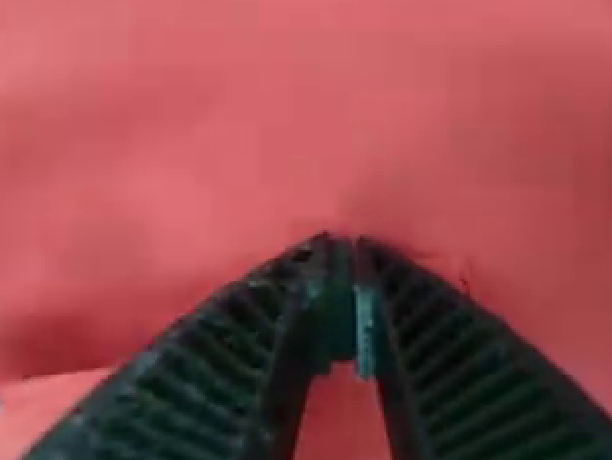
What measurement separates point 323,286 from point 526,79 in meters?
0.039

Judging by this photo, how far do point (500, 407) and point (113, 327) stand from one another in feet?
0.219

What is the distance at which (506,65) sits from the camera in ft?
0.374

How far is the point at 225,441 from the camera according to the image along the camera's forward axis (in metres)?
0.095

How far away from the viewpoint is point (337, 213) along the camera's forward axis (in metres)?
0.129

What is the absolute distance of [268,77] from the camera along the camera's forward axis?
0.395 feet

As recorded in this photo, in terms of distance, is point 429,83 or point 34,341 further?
point 34,341

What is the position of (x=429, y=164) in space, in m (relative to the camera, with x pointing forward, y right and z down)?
(0.124, 0.017, -0.009)

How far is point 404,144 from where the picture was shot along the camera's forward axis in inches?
4.83

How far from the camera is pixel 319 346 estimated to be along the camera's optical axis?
0.410ft

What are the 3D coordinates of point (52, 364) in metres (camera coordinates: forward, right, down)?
(0.145, -0.038, 0.020)

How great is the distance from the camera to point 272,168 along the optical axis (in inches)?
5.00

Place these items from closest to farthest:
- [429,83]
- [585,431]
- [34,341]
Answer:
[585,431]
[429,83]
[34,341]

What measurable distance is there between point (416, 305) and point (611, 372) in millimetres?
36

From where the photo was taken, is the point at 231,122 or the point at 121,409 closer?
the point at 121,409

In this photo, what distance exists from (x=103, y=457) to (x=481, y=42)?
0.216 feet

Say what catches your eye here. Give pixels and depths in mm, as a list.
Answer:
- red shirt (435, 0): 112 mm

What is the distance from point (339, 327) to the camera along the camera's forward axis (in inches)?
4.93
